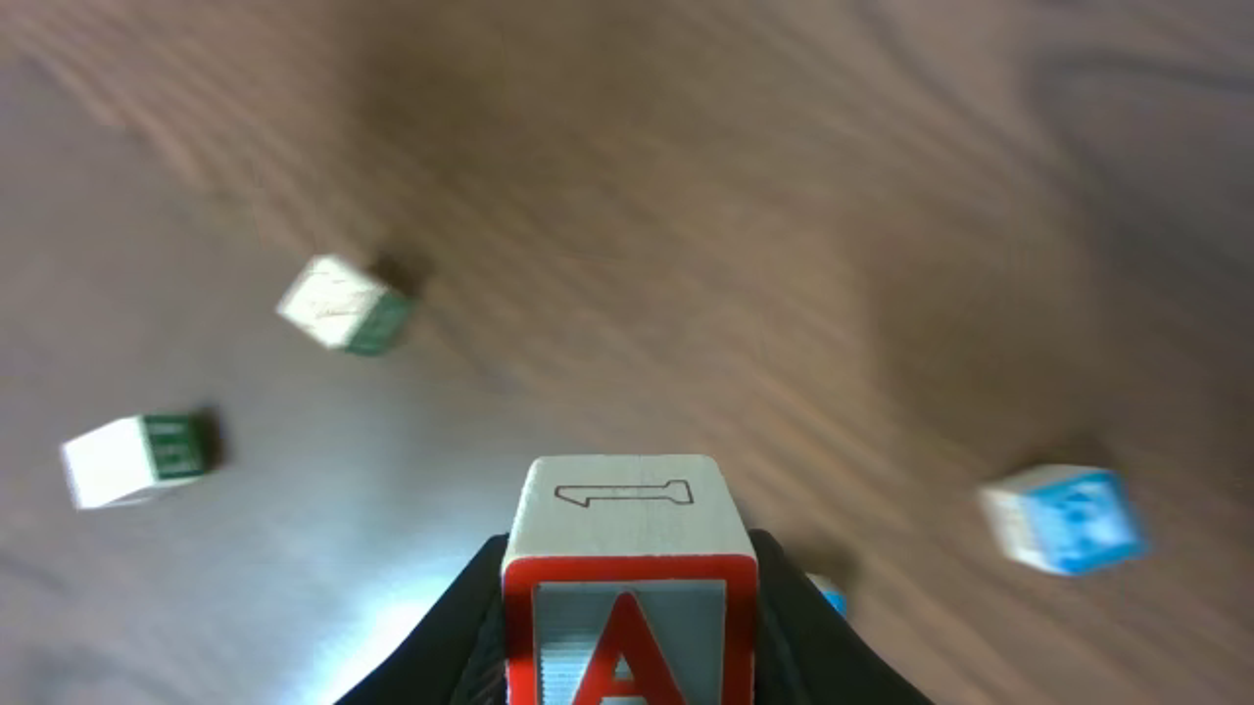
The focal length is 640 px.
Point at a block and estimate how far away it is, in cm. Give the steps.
Pixel: (629, 566)
Edge pixels: (502, 579), (757, 579)
Size in the image = 757 - 502 = 255 px
Physical size ≈ 3.0 cm
Depth = focal length · physical size / size in the image = 640 · 3.0 / 255 = 7.5 cm
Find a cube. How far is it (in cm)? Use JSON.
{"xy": [138, 457], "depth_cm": 25.7}
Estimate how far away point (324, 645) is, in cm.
26.9
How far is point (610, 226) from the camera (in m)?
0.282
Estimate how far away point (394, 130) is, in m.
0.299
